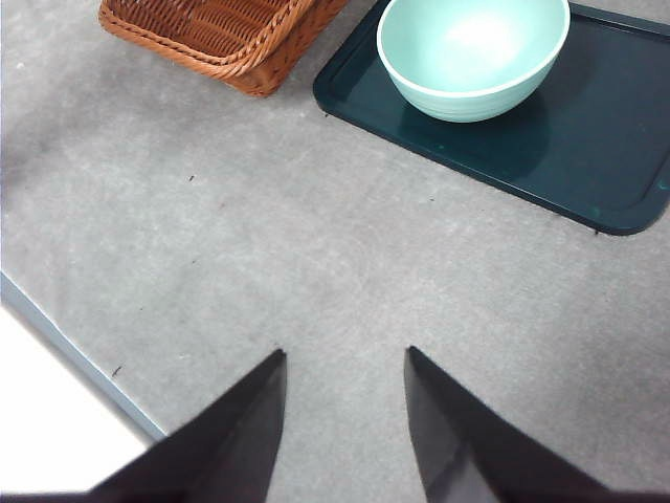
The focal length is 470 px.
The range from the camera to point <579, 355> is 26 cm.
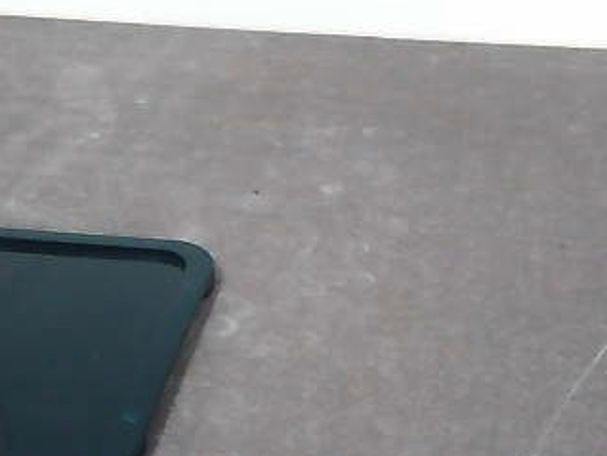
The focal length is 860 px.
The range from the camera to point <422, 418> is 31 cm.
